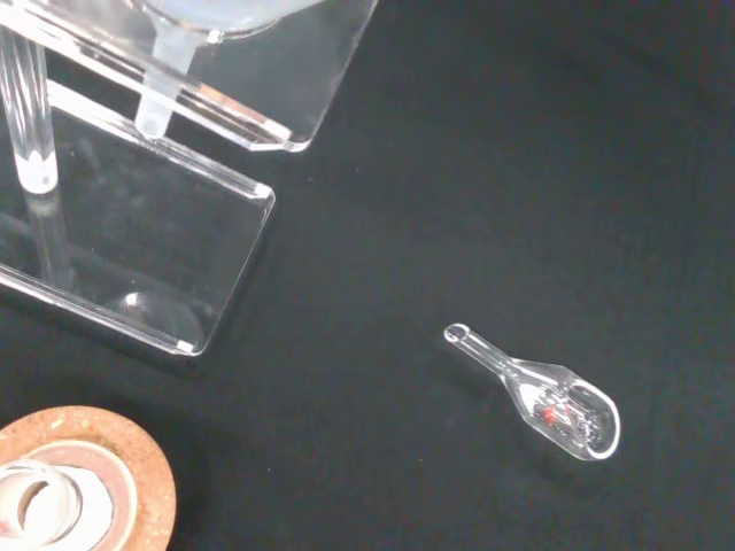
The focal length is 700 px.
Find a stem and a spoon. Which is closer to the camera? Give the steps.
Stem: at (159, 86), depth ≈ 17.1 cm
Spoon: at (542, 398), depth ≈ 37.6 cm
Compare the depths: 17.1 < 37.6
Answer: stem
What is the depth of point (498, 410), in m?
0.374
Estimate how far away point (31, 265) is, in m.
0.316
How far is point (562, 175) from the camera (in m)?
0.441
